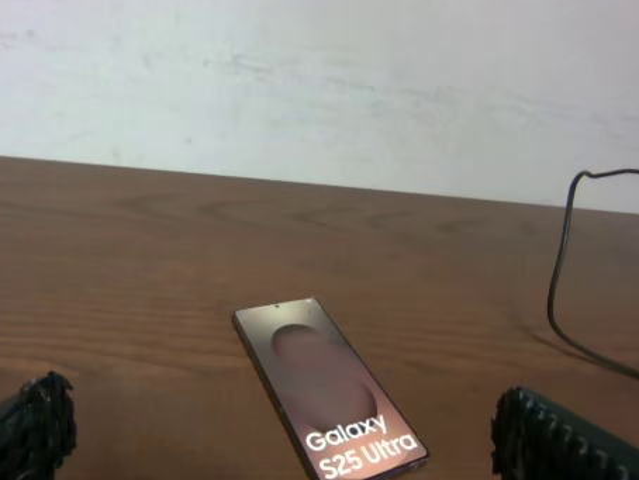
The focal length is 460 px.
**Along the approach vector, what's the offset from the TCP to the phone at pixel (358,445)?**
12.6 centimeters.

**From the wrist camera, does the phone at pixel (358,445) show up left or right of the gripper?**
Right.

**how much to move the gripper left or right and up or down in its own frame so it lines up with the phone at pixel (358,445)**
4.5 centimeters right, 15.7 centimeters down.

